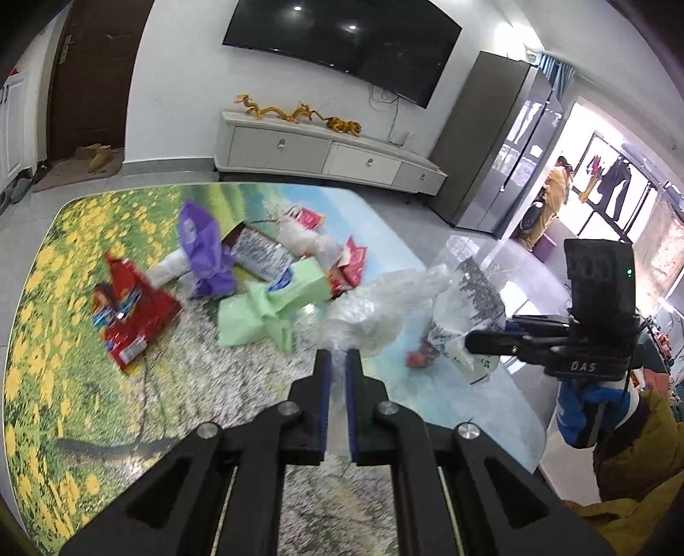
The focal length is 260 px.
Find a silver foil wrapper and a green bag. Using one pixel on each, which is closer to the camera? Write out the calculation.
Silver foil wrapper: pixel (261, 254), depth ~ 26.3 cm
Green bag: pixel (269, 308), depth ~ 21.5 cm
Compare the depths: 21.5 < 26.3
Closer to the camera: green bag
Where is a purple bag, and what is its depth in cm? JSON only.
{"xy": [204, 252], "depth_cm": 19.1}
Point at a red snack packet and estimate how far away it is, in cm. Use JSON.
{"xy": [132, 316], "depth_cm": 15.5}
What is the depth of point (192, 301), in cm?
22.6
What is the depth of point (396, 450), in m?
0.065
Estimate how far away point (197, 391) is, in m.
0.169
